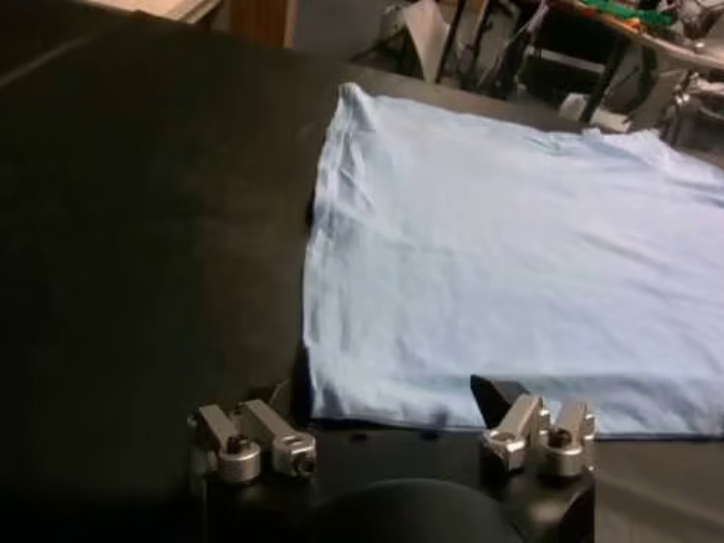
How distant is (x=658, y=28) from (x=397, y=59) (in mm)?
2044

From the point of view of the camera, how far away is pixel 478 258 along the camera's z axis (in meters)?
0.345

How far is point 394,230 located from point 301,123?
0.171m

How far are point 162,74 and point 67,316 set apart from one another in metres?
0.321

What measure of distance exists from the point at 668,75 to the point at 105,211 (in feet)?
5.883

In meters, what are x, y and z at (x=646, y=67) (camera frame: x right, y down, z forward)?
(1.568, -1.123, 2.638)

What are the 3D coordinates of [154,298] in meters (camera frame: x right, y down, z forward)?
(-0.107, 0.014, 0.249)

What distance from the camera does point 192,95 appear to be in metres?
0.446

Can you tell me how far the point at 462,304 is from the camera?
0.989 ft

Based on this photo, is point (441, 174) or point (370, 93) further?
point (370, 93)

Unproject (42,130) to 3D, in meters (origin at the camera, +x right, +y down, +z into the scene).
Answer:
(-0.228, -0.100, 0.344)

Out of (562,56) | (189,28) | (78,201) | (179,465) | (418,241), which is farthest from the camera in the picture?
(562,56)

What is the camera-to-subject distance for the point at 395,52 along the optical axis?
11.397ft

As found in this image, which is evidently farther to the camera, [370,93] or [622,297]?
[370,93]

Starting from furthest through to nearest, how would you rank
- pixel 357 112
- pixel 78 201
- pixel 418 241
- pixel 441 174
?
1. pixel 357 112
2. pixel 441 174
3. pixel 418 241
4. pixel 78 201

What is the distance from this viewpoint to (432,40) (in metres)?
3.073

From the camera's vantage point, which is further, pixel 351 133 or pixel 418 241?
pixel 351 133

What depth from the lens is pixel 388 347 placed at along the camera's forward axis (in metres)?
0.259

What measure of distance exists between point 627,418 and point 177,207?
11.53 inches

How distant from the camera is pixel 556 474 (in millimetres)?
151

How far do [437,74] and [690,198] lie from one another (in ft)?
9.316

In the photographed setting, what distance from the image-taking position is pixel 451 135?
0.510 m

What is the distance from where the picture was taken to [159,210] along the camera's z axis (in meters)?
0.305
